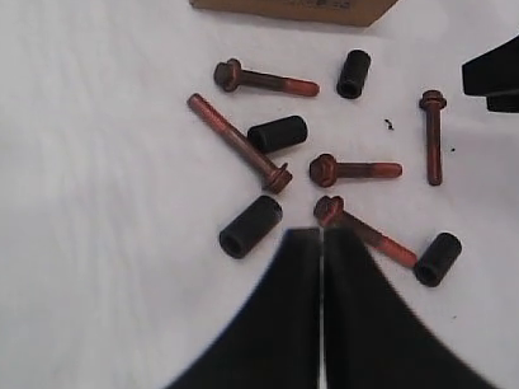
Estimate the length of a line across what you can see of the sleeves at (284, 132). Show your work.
Actual size: about 3.5 cm
Edges: (250, 143), (305, 127)
Size in the image = sqrt((305 - 250)^2 + (143 - 127)^2) = 57 px
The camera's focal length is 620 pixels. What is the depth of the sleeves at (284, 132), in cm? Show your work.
Distance = focal length * actual size / size in the image = 620 * 3.5 / 57 = 38.1 cm
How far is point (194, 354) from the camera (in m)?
0.29
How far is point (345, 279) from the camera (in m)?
0.09
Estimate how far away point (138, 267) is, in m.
0.29
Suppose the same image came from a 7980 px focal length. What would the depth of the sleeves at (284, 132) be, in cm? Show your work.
Distance = focal length * actual size / size in the image = 7980 * 3.5 / 57 = 490.0 cm
